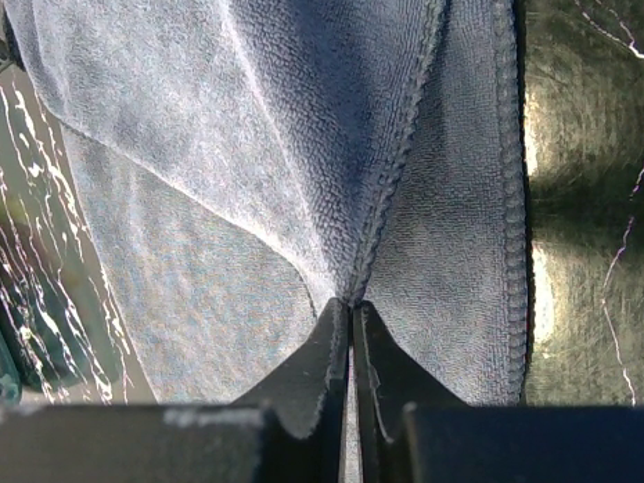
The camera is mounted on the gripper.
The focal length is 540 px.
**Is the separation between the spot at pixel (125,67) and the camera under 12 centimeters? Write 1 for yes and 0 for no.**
0

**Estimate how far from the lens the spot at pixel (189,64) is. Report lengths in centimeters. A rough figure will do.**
22 centimeters

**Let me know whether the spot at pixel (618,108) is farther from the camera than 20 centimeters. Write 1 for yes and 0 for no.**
0

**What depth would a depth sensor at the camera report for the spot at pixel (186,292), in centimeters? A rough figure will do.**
29 centimeters

